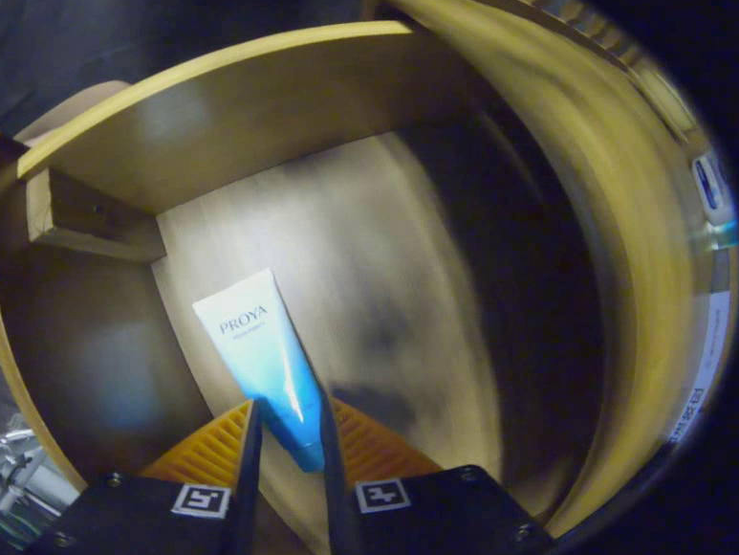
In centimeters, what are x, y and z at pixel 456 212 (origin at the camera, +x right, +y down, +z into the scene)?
(5.7, -4.7, 19.3)

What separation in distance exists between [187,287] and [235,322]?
0.138ft

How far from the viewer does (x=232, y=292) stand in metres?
0.167

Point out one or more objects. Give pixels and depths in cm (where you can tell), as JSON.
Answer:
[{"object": "drawer", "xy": [284, 91]}, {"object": "tube", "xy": [266, 350], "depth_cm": 16.4}]

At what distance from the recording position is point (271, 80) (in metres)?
0.090

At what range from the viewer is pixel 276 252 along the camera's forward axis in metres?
0.178

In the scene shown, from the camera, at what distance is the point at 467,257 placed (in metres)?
0.192

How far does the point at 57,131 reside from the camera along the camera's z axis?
5.8 cm

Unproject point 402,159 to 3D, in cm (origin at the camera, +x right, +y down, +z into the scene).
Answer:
(2.5, -8.7, 19.1)

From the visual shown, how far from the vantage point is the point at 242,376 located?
159 mm

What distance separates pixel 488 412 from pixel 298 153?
225 mm

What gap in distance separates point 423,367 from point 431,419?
0.041 metres

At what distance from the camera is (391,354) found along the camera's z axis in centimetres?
18.4

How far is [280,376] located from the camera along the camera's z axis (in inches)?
6.39

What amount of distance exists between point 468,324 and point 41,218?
225mm
